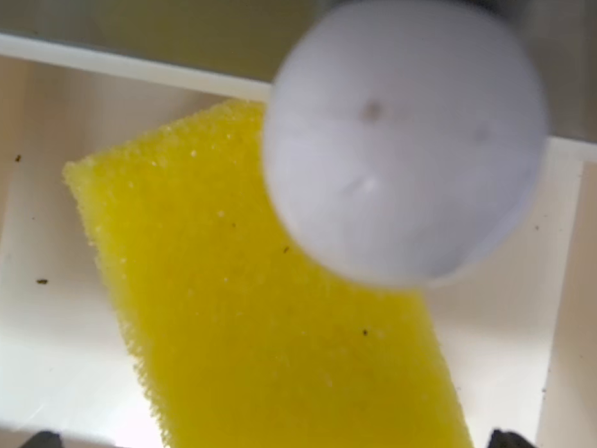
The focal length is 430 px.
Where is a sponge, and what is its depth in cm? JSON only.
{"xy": [293, 371], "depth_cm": 10.0}
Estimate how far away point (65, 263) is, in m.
0.138
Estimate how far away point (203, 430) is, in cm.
9.9
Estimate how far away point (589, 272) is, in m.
0.139
